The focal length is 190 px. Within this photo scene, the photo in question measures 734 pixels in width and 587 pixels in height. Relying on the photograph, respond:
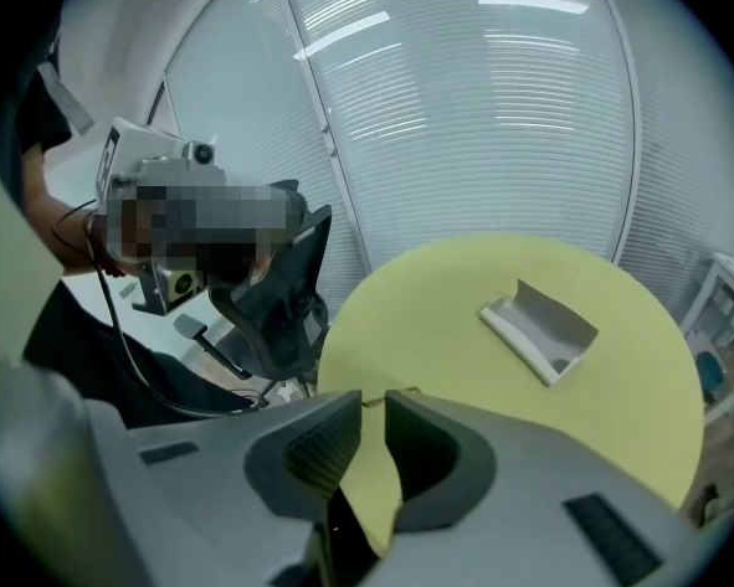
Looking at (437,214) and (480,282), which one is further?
(437,214)

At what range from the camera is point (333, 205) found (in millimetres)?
733

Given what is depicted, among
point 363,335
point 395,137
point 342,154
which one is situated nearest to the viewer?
point 363,335

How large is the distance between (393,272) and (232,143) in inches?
40.48

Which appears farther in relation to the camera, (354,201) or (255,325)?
(354,201)

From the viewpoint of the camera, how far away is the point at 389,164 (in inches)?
22.48

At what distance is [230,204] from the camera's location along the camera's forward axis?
69 mm

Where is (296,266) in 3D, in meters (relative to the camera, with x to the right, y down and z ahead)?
(-0.248, -0.097, 0.631)

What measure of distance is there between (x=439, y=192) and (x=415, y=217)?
0.12 m

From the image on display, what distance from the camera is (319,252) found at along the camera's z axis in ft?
2.34

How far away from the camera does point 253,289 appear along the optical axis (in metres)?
0.48

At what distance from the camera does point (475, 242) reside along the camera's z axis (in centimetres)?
52.5

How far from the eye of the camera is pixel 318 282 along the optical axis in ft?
3.43

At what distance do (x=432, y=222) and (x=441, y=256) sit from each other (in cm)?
21.2

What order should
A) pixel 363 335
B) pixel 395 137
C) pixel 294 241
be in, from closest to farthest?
1. pixel 363 335
2. pixel 294 241
3. pixel 395 137

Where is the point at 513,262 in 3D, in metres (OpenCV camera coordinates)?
(0.373, -0.080, 0.405)

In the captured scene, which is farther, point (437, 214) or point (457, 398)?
point (437, 214)

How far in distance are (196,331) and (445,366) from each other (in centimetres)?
81.3

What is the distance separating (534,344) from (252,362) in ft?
3.03

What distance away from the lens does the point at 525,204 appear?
485mm

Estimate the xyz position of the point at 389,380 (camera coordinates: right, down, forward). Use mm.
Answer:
(33, 129, 262)

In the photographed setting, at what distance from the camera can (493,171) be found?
18.54 inches

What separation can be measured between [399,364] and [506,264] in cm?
36.9
